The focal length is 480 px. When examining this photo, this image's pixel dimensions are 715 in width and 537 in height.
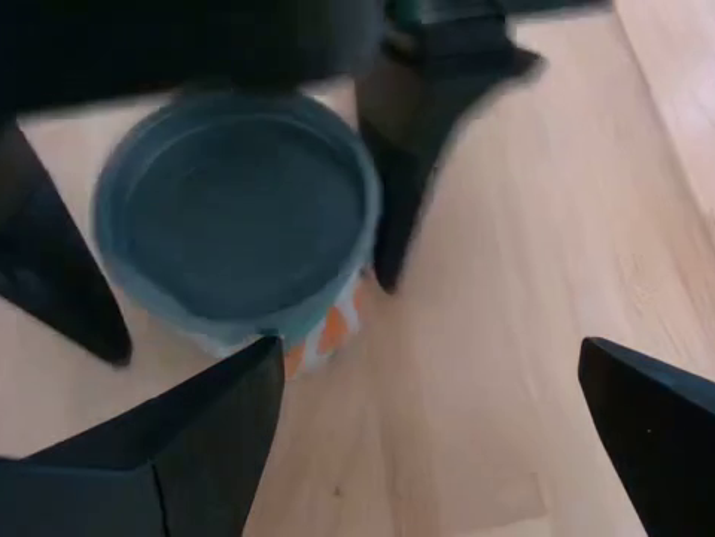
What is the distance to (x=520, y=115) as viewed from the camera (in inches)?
7.55

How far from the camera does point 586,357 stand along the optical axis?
0.10 m

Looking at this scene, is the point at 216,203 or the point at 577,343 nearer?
the point at 216,203

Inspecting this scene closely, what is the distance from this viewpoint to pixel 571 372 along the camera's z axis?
0.15 meters

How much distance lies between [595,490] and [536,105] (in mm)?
144

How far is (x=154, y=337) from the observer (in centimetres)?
15.6

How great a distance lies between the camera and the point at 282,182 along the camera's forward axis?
0.398 ft

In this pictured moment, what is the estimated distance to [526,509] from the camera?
14.0cm

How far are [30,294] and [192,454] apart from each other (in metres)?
0.07

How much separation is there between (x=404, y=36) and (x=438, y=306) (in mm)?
89

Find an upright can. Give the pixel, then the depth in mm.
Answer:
(237,209), 119 mm

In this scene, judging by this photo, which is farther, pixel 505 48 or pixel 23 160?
pixel 23 160

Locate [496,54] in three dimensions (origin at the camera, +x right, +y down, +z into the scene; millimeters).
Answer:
(30, -46, 102)

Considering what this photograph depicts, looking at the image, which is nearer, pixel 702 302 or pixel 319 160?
pixel 319 160

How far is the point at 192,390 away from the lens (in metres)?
0.08

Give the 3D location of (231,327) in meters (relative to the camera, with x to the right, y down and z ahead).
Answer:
(-0.027, 0.013, 0.107)

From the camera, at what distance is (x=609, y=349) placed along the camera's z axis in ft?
0.31

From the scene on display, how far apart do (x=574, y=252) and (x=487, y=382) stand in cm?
5.9
